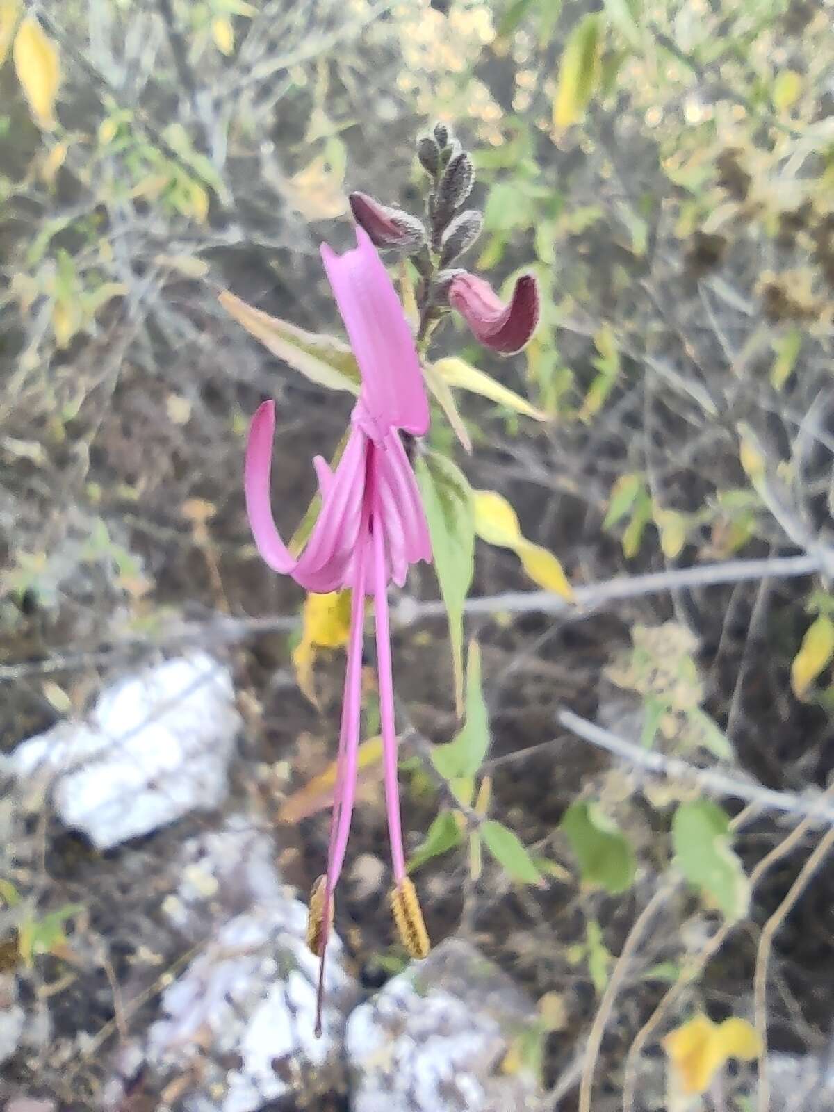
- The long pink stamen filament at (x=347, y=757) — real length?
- about 2 inches
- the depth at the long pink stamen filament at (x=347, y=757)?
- about 4 inches
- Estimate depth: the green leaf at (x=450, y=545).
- about 4 inches
